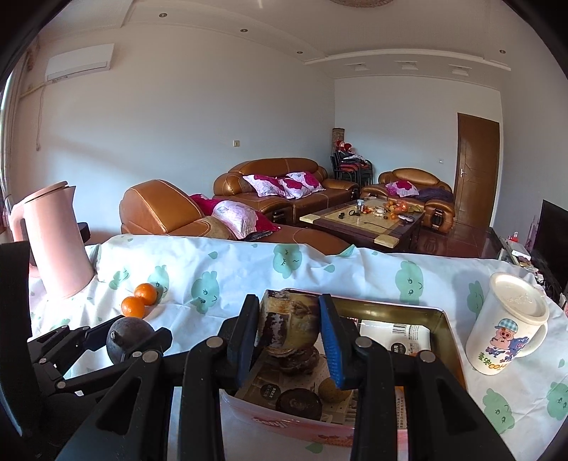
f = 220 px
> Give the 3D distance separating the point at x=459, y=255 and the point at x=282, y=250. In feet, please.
9
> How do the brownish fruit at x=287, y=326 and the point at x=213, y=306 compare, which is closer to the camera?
brownish fruit at x=287, y=326
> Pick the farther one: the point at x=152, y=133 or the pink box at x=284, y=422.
point at x=152, y=133
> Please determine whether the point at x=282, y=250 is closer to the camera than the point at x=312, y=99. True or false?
true
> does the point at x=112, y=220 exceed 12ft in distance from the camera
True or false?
false
